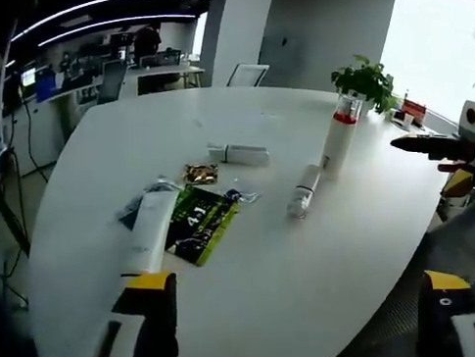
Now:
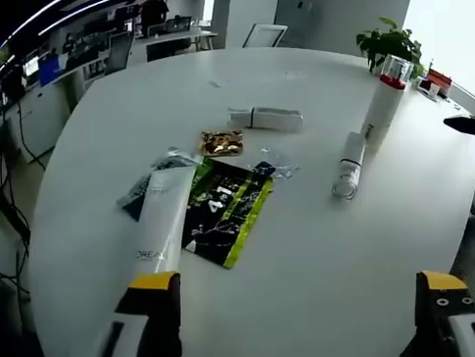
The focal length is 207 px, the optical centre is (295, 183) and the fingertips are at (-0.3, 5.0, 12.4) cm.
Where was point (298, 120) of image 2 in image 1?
[264, 155]
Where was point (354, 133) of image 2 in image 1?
[312, 165]
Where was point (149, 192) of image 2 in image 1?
[141, 209]
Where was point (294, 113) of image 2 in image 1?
[262, 150]
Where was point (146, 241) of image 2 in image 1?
[138, 246]
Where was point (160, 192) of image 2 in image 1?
[149, 210]
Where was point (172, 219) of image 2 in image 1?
[159, 229]
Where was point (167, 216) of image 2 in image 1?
[154, 227]
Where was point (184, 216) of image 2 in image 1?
[168, 228]
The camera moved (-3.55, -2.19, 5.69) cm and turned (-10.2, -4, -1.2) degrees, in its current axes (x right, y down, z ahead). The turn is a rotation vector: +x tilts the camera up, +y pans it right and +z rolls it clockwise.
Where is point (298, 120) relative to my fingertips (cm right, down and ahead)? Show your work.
In image 1: (264, 155)
Lens distortion: small
With the camera's turn undone = (264, 155) rotated by (10.2, 4, 1.2) degrees = (279, 116)
Disparity in x = 279 - 298 = -19 px
Pixels from centre = 279 - 295 = -16 px
Depth = (focal length * move right - pixels from centre * move ahead) / disparity = (207 * (-3.55) - (-16) * 5.69) / (-19) = (-734.85 - (-91.04)) / (-19) = -643.81 / (-19) = 33.9 cm
Right of the camera ~ 0.4 cm
Down from the camera ~ -10.6 cm
Offset = (right, down, depth) - fingertips = (0.4, -10.6, 33.9) - (-0.3, 5.0, 12.4) = (0.7, -15.6, 21.5) cm
Between the fingers? no
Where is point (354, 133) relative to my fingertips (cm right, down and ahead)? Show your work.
In image 1: (312, 165)
Lens distortion: too large to triangulate
Estimated depth ~ 31.3 cm
Right of the camera ~ 9.2 cm
Down from the camera ~ -7.8 cm
Offset = (right, down, depth) - fingertips = (9.2, -7.8, 31.3) - (-0.3, 5.0, 12.4) = (9.5, -12.8, 18.9) cm
Between the fingers? no
